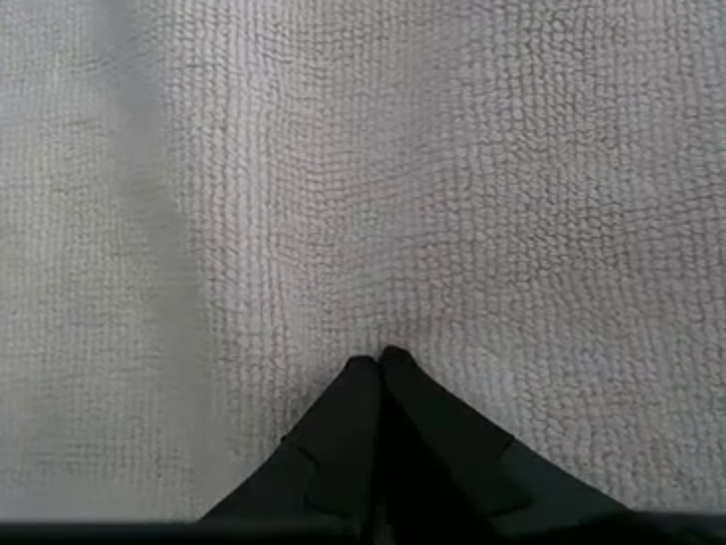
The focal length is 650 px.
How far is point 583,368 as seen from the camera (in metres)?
0.10

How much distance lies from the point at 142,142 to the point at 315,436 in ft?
0.24

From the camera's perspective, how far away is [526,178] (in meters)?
0.10

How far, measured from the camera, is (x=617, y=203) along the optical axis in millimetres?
102

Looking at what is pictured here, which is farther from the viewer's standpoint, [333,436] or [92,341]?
[92,341]

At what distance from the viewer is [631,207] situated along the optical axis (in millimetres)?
102

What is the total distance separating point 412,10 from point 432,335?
57 millimetres

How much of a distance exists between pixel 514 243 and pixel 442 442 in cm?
4.2

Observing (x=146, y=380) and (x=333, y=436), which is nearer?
(x=333, y=436)

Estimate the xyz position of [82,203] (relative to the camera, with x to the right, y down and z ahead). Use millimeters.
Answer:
(-56, -14, 125)

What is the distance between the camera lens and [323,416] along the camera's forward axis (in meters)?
0.08

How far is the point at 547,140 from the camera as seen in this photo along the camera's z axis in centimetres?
10.5

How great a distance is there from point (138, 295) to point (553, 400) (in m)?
0.08

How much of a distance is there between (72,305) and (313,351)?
5.0 centimetres

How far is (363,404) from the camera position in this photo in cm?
8.5

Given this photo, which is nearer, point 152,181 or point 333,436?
point 333,436

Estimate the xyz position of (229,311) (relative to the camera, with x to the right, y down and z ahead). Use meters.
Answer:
(-0.024, 0.007, 0.112)

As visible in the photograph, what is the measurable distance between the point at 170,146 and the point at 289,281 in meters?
0.03

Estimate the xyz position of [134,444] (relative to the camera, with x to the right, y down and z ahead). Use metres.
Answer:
(-0.043, 0.033, 0.119)

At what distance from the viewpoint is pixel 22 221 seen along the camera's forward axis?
0.12m

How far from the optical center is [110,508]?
117 millimetres
